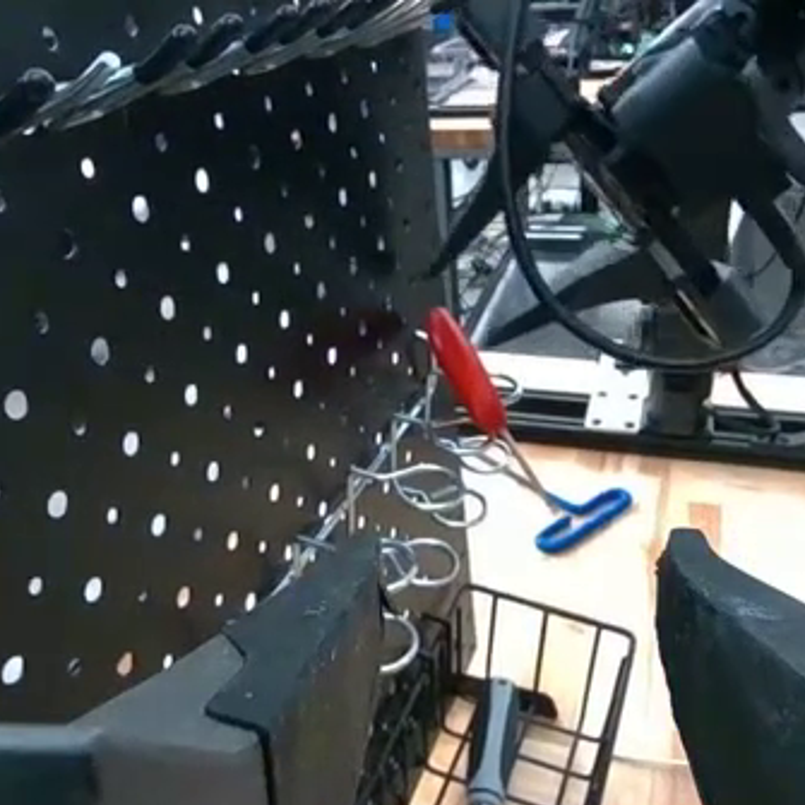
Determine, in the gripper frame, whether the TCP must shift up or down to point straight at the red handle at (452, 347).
down

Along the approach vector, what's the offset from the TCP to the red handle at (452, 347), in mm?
255 mm

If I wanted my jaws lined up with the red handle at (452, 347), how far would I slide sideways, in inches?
0.5 in to the left

